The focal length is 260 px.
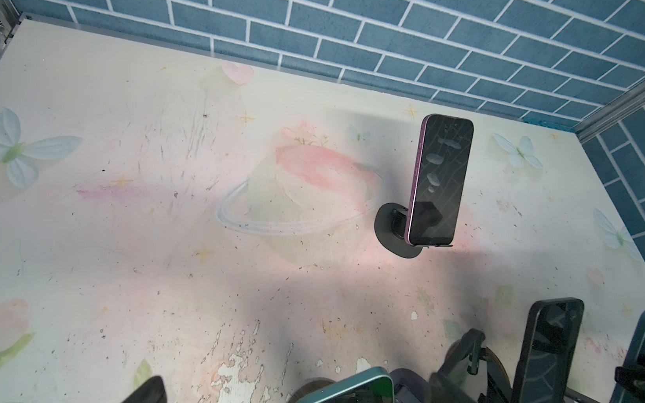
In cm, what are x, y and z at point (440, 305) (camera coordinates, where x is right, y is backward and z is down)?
(16.4, -38.1, 14.0)

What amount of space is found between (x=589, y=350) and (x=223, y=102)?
673 millimetres

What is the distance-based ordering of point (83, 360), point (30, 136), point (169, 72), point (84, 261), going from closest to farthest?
point (83, 360) < point (84, 261) < point (30, 136) < point (169, 72)

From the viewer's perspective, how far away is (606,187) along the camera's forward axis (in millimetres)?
698

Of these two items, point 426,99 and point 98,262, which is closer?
point 98,262

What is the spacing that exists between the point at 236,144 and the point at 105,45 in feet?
0.84

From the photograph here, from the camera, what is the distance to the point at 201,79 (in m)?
0.43

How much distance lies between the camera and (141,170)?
33.2 cm

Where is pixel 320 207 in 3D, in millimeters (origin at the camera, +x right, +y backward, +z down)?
(-6, -392, 12)

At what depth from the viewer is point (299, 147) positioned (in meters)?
0.43

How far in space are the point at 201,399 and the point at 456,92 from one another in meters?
0.69

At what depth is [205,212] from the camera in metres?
0.33

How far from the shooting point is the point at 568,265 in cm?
50.5

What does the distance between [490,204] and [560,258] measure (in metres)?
0.14

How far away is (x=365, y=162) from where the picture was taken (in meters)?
0.46

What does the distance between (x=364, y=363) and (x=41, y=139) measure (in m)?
0.48

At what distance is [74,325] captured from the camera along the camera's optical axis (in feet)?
0.76

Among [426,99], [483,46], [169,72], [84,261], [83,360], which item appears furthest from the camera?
[426,99]

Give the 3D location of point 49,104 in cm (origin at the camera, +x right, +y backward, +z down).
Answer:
(-36.9, -33.4, -12.3)

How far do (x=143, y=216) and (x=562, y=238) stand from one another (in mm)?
698

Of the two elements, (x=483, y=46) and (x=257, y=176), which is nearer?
(x=257, y=176)

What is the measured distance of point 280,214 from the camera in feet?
1.20

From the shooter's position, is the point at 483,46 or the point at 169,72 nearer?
the point at 169,72
